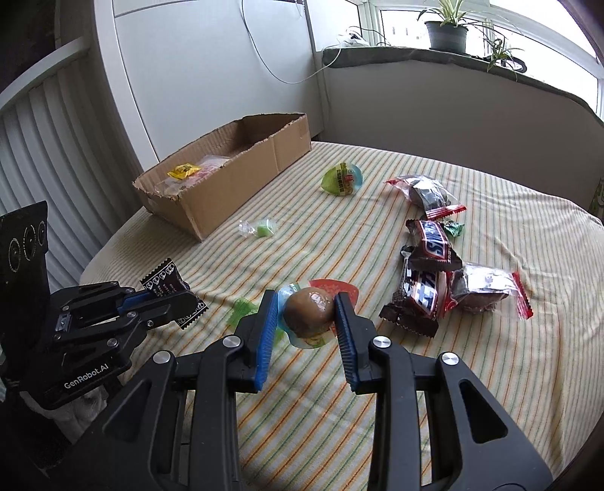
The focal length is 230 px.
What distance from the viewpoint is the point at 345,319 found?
0.096 metres

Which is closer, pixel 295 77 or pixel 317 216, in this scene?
pixel 317 216

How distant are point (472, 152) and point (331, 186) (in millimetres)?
603

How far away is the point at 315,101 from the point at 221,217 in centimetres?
67.9

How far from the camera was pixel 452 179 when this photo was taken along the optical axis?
0.260 m

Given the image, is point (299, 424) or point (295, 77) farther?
point (295, 77)

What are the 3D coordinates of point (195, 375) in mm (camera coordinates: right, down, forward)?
(-37, 47, 63)

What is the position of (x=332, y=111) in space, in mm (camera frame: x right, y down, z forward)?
(107, -463, 758)

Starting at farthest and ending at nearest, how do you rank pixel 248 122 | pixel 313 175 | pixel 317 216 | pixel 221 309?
pixel 248 122 > pixel 313 175 > pixel 317 216 > pixel 221 309

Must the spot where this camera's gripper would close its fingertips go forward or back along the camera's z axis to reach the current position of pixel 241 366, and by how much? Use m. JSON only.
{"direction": "back", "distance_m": 0.059}

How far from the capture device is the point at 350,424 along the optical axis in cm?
10.2

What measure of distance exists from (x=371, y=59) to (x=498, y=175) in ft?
1.793

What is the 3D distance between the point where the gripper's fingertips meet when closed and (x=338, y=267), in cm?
7.0

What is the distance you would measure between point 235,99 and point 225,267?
458 millimetres

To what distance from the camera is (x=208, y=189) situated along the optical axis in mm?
226

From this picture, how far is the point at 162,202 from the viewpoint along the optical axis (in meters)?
0.222

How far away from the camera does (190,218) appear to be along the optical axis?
221mm

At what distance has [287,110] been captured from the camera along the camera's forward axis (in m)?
0.636

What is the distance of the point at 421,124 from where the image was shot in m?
0.601

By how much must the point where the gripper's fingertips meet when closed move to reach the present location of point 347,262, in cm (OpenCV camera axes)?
(3.6, -1.6, 6.6)

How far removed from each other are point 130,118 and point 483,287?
1.697ft

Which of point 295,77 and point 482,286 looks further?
point 295,77

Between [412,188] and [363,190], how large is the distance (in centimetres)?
6.4

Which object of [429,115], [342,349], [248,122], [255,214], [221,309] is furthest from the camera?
[429,115]

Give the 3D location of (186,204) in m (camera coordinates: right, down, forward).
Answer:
(-0.117, -0.034, 0.210)

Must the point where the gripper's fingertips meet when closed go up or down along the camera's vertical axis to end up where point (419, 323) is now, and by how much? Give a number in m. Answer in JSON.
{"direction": "down", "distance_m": 0.019}

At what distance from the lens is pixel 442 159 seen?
2.068 feet
